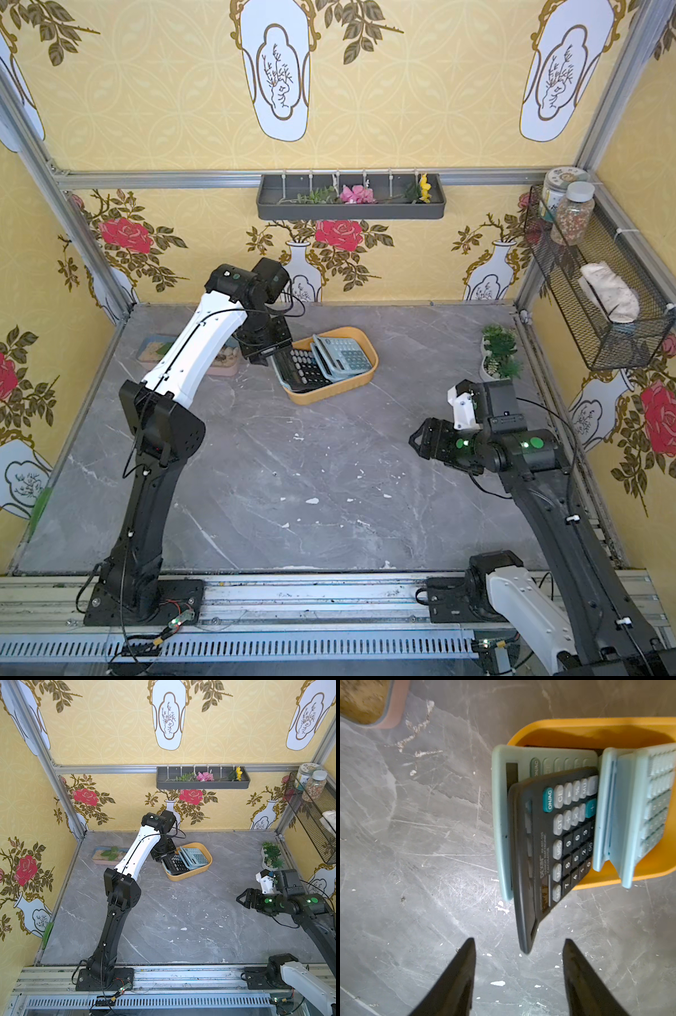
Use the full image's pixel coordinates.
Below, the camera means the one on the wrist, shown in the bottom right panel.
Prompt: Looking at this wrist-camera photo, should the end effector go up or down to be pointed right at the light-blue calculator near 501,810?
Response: up

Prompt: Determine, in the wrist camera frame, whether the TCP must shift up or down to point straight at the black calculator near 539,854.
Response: up

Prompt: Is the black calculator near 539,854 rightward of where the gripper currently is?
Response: yes

